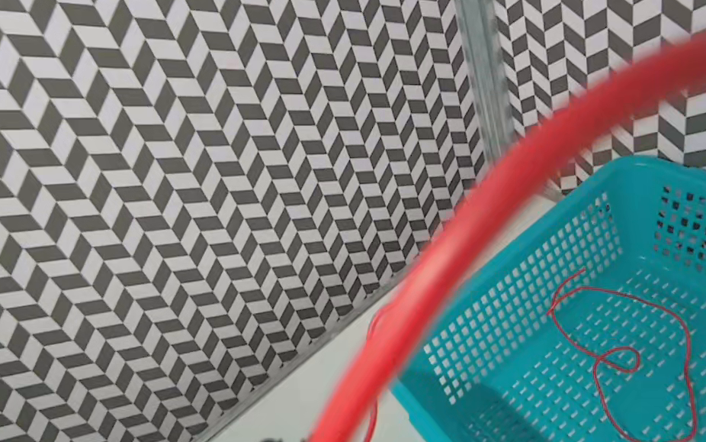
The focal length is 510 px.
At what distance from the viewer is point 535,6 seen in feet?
1.909

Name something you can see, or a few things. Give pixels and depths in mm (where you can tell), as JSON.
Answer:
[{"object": "red cable", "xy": [485, 195]}, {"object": "teal basket", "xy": [523, 259], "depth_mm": 545}]

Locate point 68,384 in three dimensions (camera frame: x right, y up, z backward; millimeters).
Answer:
(-321, -174, -540)

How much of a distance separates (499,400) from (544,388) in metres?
0.044

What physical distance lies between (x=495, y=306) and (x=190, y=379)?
14.55 inches

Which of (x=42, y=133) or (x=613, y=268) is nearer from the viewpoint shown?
(x=42, y=133)

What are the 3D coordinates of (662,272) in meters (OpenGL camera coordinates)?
(0.311, -0.045, -0.604)

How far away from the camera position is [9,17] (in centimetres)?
36.2

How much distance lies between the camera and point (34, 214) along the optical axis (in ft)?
1.450

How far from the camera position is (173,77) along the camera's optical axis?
18.23 inches

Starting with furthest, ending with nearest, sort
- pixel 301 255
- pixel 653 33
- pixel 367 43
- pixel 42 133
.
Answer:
pixel 301 255
pixel 367 43
pixel 653 33
pixel 42 133

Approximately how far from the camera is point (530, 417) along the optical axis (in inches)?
21.39

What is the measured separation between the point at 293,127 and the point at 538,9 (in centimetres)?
28.8

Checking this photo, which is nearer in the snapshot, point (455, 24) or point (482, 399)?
point (482, 399)

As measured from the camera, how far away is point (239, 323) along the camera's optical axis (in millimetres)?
641

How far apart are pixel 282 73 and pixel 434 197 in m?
0.307

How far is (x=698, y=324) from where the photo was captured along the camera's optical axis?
1.834 ft

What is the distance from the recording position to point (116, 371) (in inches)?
22.41
